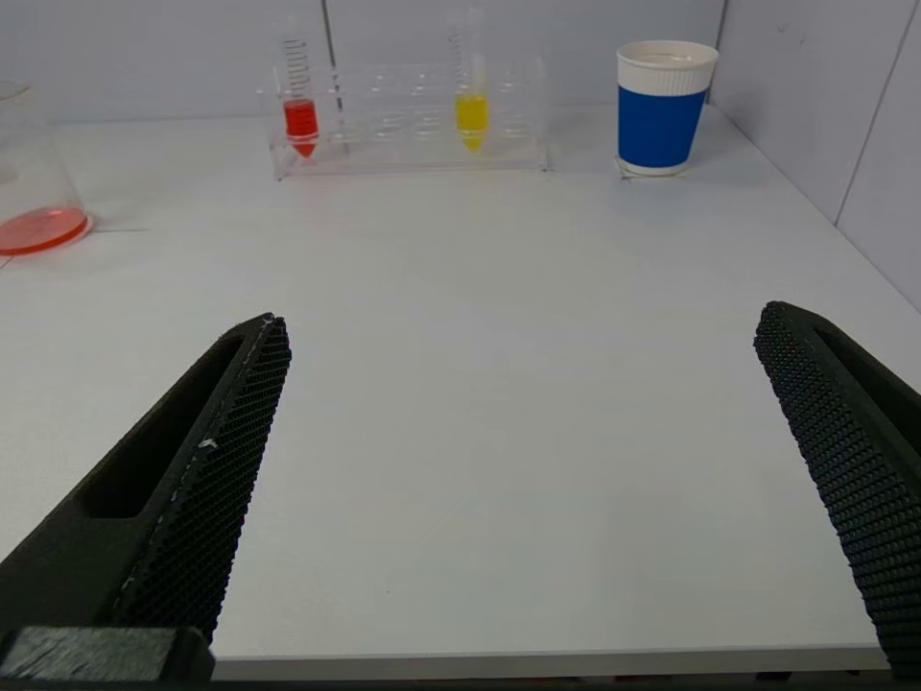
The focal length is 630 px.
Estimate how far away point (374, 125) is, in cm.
60.1
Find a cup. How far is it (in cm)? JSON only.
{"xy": [664, 65], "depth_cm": 45.9}
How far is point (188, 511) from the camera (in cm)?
8.1
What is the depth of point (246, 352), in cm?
10.7
